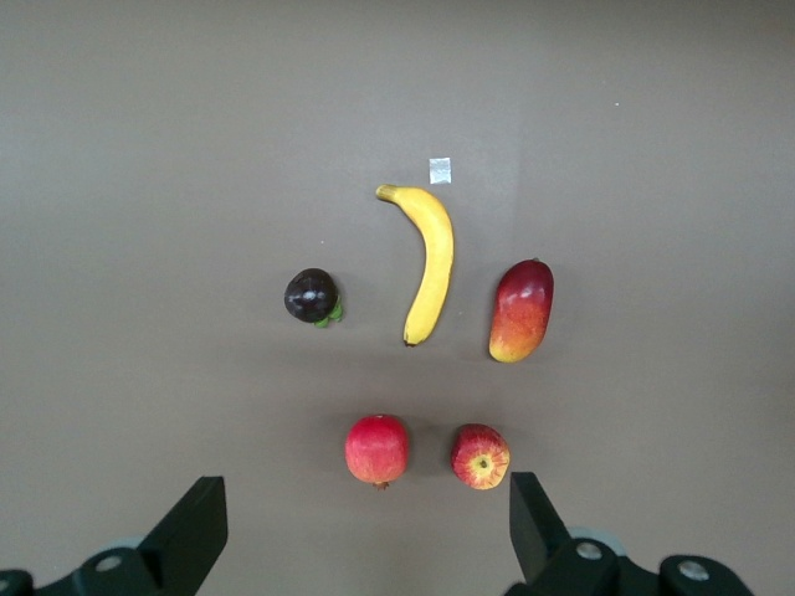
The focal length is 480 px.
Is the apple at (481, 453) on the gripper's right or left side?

Right.

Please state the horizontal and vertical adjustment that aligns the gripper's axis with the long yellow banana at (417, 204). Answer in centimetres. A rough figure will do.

Right by 3cm / up by 14cm.

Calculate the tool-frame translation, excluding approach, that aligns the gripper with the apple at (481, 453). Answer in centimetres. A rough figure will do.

Right by 10cm / down by 14cm.

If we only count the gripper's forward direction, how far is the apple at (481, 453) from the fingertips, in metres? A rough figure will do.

0.37m.

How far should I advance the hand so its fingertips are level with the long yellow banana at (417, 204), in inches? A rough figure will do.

15in.

